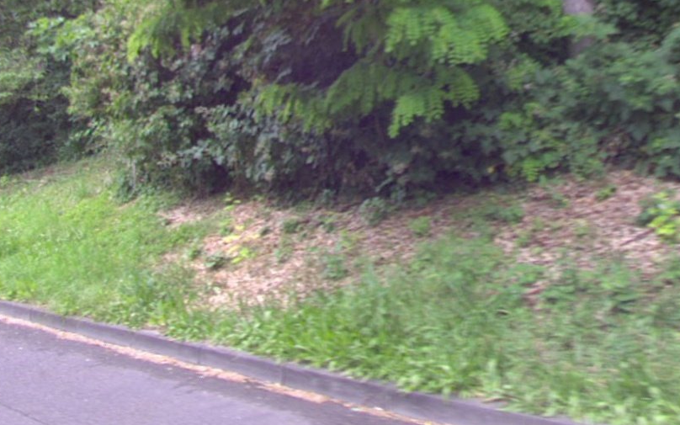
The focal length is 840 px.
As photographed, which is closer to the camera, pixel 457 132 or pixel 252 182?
pixel 457 132

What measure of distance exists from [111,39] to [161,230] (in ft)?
8.68

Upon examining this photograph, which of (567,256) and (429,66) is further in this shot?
(429,66)

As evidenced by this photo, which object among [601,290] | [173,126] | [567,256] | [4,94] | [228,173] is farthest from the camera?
[4,94]

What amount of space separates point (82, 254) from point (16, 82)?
7.79 metres

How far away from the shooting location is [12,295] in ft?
31.2

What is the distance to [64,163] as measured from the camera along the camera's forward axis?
20041 mm

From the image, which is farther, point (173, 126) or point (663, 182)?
point (173, 126)

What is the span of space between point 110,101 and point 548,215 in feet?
20.4

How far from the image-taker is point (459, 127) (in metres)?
7.86

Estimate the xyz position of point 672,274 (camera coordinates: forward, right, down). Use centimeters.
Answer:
(562, 225, 41)

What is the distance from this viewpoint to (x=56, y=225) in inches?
509

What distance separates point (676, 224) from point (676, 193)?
0.47 meters

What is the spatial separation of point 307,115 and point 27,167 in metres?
13.2

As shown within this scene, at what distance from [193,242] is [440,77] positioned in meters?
3.66

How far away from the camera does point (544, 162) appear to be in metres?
7.66

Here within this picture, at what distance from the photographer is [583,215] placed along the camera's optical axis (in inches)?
272

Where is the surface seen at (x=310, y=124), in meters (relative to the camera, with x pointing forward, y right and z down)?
(8.17, -0.28, -0.84)

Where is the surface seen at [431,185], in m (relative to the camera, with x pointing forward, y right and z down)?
(8.32, 0.91, -0.26)

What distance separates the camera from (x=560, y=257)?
660cm

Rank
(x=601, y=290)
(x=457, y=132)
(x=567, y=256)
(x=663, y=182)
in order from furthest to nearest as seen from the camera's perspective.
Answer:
1. (x=457, y=132)
2. (x=663, y=182)
3. (x=567, y=256)
4. (x=601, y=290)

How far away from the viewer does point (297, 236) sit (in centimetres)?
883

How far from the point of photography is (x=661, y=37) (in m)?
7.91
